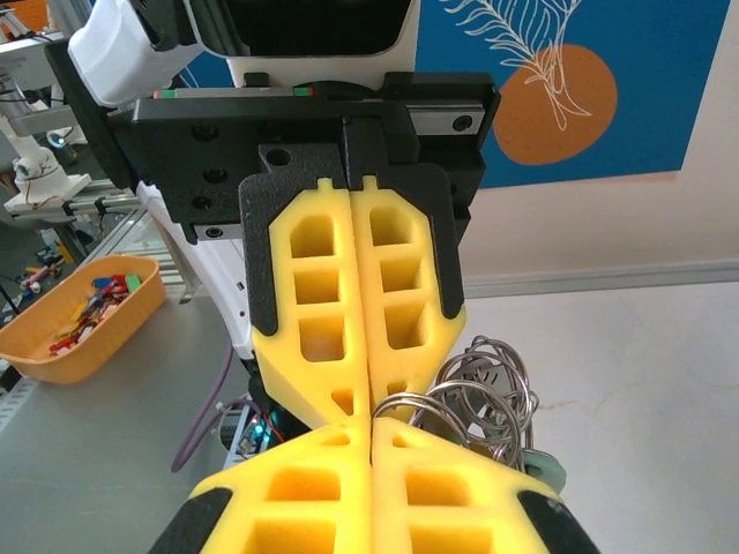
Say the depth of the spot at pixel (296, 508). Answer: 2.4 in.
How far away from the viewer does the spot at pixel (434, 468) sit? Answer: 2.8 in.
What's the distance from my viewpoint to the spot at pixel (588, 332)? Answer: 23.7 in.
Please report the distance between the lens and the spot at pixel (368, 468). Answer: 2.8 in.
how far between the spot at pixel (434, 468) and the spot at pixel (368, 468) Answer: 0.4 in.
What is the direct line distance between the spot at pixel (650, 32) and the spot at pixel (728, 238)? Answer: 14.6 in.
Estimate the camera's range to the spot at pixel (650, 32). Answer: 21.5 in.
